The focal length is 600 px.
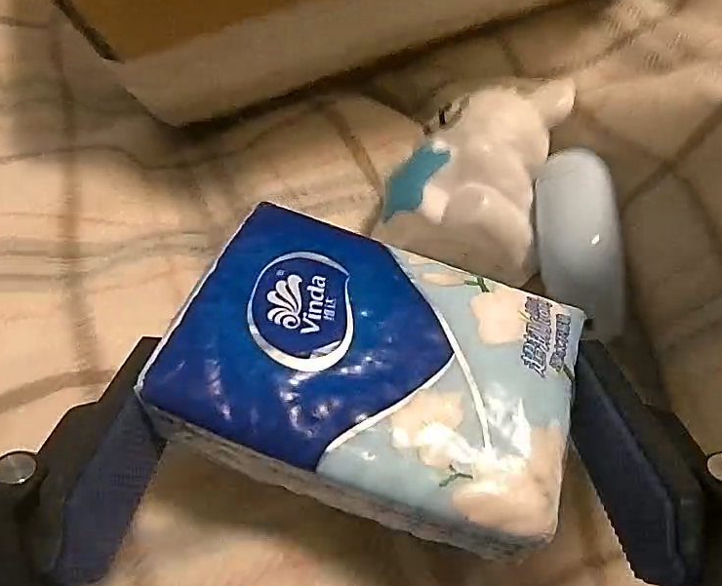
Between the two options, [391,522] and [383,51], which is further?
[383,51]

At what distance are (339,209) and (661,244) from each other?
0.10 metres

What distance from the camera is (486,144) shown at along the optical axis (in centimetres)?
15.3

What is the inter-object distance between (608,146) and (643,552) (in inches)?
4.96

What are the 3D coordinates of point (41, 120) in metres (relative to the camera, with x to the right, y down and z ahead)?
(-0.116, -0.057, 0.187)

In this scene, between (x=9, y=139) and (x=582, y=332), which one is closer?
(x=582, y=332)

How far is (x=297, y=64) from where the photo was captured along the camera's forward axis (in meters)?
0.19

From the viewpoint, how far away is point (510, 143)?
0.508 feet

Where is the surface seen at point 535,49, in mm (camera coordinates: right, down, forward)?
(66, -90, 205)

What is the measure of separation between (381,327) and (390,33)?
0.12m

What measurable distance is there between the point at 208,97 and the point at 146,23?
0.04 m

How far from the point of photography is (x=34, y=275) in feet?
0.49

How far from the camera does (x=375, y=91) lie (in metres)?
0.21

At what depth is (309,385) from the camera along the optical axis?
9.9 cm

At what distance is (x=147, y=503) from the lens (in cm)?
11.7

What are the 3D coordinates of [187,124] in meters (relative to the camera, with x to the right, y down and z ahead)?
(-0.064, -0.060, 0.208)

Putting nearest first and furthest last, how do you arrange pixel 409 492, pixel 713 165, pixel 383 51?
pixel 409 492
pixel 713 165
pixel 383 51

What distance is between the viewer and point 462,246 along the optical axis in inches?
6.06

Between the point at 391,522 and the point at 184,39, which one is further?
the point at 184,39

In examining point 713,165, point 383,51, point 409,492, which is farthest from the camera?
point 383,51

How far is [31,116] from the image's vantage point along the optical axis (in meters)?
0.19

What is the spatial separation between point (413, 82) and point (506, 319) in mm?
128

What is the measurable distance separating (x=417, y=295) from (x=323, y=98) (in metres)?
0.12
